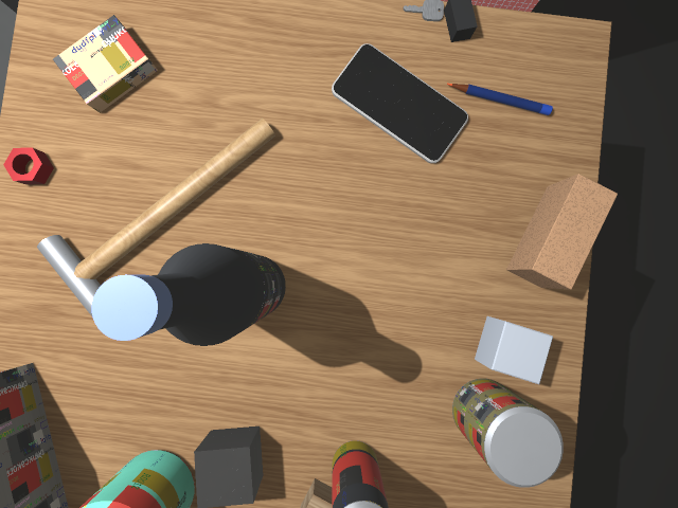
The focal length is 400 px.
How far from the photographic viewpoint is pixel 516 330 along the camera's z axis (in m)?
0.432

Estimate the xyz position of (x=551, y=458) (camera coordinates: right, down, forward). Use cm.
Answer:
(19.6, 18.9, 37.1)

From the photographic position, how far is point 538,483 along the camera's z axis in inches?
14.57

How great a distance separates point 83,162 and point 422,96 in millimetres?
420

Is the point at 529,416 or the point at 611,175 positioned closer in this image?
the point at 529,416

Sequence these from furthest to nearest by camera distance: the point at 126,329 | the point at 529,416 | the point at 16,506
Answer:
the point at 16,506 → the point at 529,416 → the point at 126,329

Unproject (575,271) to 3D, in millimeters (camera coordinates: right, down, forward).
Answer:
(250, 18, 425)

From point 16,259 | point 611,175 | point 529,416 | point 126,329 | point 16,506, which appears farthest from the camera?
point 611,175

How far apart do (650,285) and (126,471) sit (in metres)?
1.382

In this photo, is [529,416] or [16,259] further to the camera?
[16,259]

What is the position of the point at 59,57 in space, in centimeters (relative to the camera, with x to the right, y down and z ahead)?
(-32.3, -22.8, 46.6)

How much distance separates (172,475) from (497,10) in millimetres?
668

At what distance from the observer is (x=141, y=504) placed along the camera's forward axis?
14.70 inches

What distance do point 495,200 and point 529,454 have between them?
0.917 feet

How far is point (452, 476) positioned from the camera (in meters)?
0.477

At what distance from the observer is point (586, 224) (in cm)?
42.8

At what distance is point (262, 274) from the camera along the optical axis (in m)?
0.340

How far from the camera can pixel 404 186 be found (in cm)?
49.3

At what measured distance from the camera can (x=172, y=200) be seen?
0.462 meters

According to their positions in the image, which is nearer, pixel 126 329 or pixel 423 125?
pixel 126 329

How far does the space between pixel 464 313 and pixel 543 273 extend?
0.338 feet

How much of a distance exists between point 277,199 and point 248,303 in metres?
0.224

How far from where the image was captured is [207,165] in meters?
0.466
